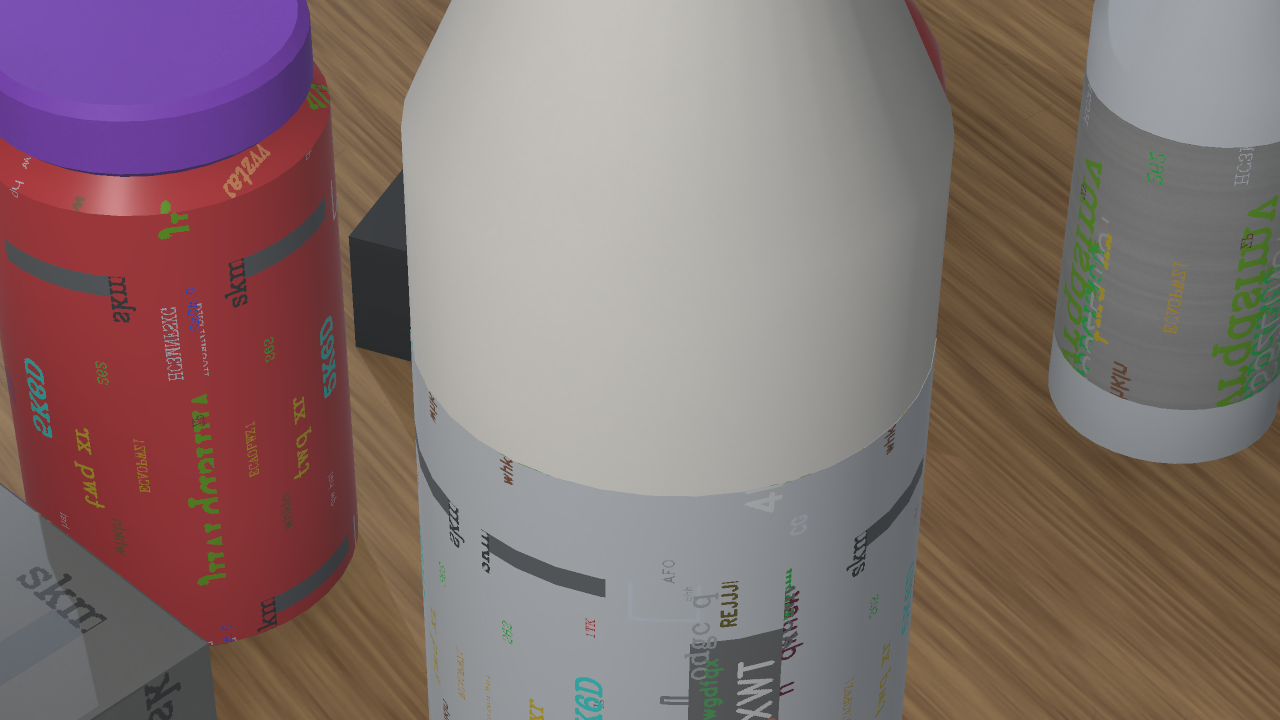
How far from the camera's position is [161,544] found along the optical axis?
576 millimetres

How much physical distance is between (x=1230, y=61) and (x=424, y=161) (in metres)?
0.231

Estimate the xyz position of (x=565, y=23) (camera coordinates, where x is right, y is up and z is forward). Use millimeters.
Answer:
(-9, 43, 385)

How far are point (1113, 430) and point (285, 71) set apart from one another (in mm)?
210

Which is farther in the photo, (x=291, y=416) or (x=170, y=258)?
(x=291, y=416)

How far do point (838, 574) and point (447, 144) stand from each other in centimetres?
8.6

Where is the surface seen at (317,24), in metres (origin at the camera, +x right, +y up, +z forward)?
(-0.082, 0.086, 0.776)

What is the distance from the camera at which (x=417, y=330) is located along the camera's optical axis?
429 millimetres

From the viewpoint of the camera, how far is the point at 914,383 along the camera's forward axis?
426 mm

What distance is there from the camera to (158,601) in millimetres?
585

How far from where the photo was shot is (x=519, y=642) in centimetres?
43.9

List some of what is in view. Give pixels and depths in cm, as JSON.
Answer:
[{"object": "jar", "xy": [178, 299], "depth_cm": 54.0}]

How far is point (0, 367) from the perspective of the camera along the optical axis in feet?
2.193

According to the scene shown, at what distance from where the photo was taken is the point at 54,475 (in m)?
0.575

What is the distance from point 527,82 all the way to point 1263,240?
263 millimetres

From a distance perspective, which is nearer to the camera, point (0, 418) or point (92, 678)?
point (92, 678)

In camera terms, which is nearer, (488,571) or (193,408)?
(488,571)

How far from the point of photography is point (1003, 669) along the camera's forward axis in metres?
0.599
